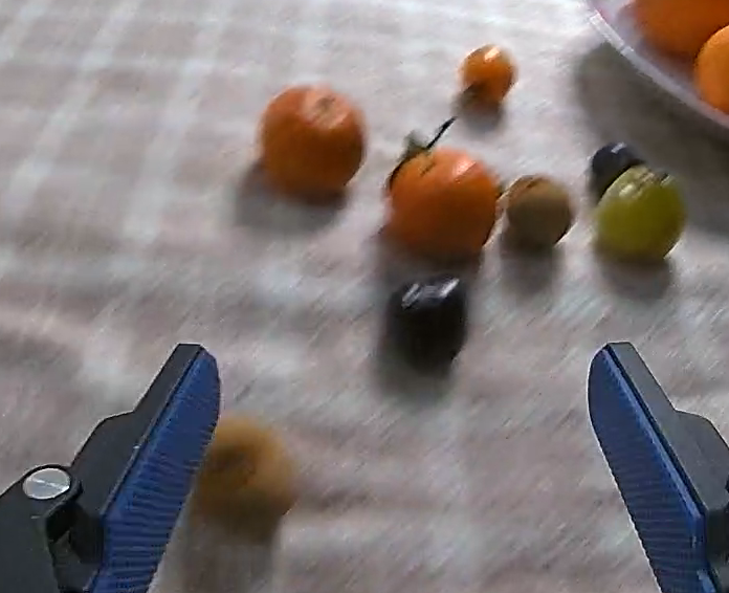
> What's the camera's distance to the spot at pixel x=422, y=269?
21.1 cm
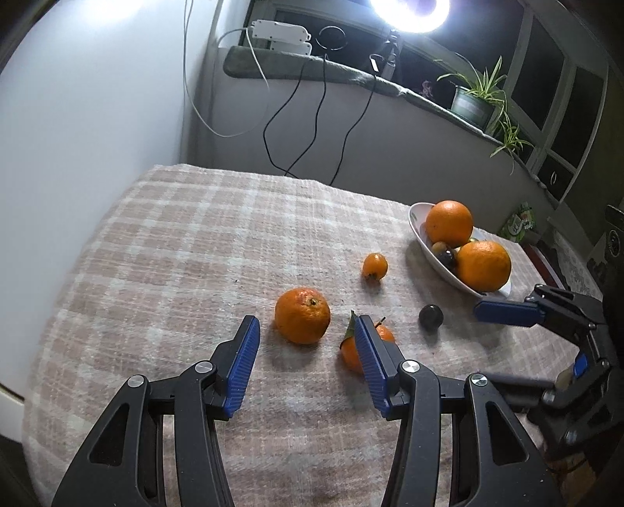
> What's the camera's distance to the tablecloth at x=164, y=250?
18.6 cm
